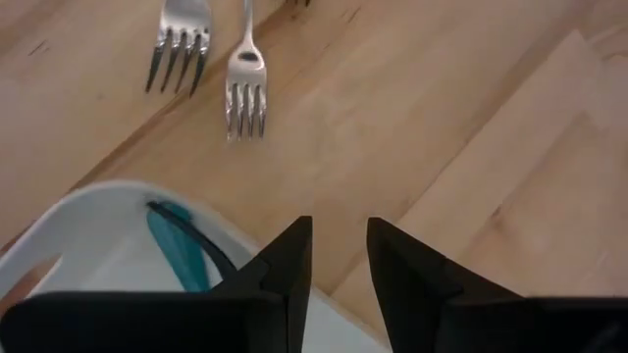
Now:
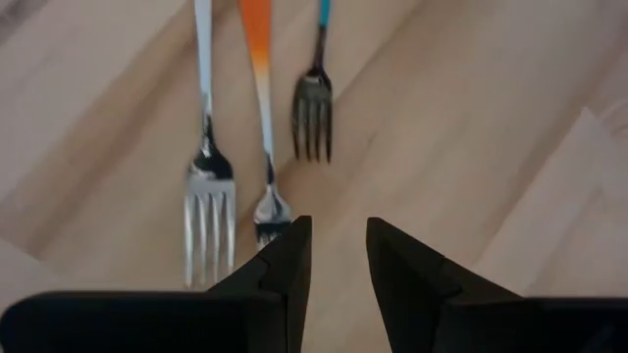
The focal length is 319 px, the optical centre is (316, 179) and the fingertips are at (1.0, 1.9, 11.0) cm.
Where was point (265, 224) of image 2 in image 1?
[238, 71]
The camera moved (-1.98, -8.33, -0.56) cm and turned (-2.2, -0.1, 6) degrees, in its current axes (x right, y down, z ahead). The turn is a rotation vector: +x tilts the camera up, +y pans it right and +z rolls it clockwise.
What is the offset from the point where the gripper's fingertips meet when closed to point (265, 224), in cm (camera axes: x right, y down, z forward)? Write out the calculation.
Match in image 1: (238, 71)
Lens distortion: small
With the camera's turn undone = (238, 71) rotated by (2.2, 0.1, -6) degrees = (226, 66)
Parallax in y = 66 - 224 = -158 px
Pixels from centre = 66 - 179 = -113 px
Depth = (focal length · move down - pixels from centre · move ahead) / parallax = (319 · (-8.33) - (-113) · (-0.56)) / (-158) = (-2657.27 - 63.28) / (-158) = -2720.55 / (-158) = 17.2 cm
Right of the camera = (x - centre x) · depth / focal length = (265 - 316) · 17.2 / 319 = -2.7 cm
Down from the camera = (y - centre y) · depth / focal length = (224 - 179) · 17.2 / 319 = 2.4 cm
Offset = (right, down, depth) - fingertips = (-2.7, 2.4, 17.2) - (1.0, 1.9, 11.0) = (-3.7, 0.5, 6.2) cm
If I closed now, would that point be between the fingertips? no
